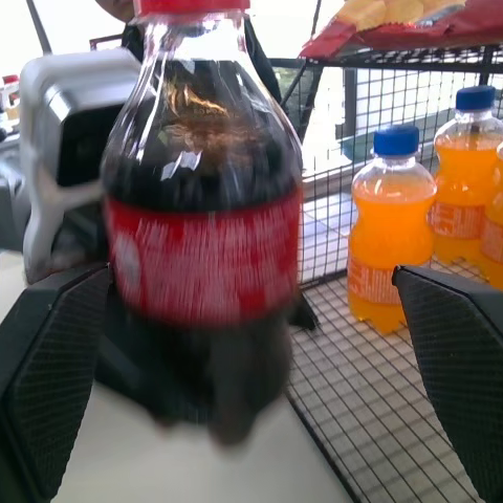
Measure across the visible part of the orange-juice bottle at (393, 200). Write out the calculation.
Actual size: about 16.3 cm
Edge pixels: (386, 332), (397, 126)
Apparent size = sqrt((397 - 386)^2 + (332 - 126)^2) = 206 px
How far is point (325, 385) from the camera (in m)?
0.300
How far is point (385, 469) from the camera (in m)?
0.239
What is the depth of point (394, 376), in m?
0.297
